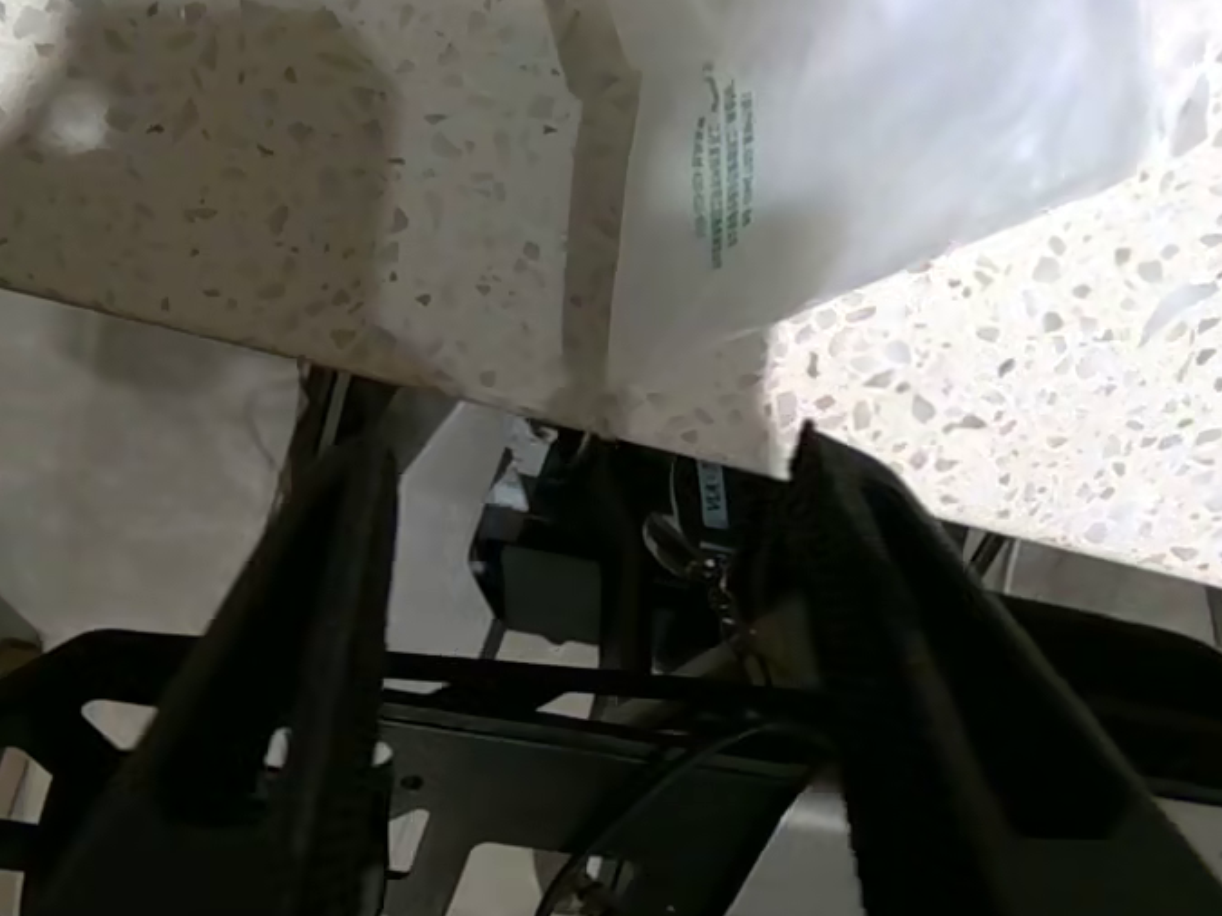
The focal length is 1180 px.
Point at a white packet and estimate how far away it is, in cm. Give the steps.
Pixel: (898, 62)
Edges: (637, 127), (1154, 104)
Span in the image = √((1154 − 637)² + (127 − 104)²) = 518 px
Actual span ≈ 7.3 cm
Depth = focal length × actual span / span in the image = 1180 × 7.3 / 518 = 16.6 cm
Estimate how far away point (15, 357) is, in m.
1.169
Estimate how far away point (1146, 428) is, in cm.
20.4
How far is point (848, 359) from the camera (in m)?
0.193
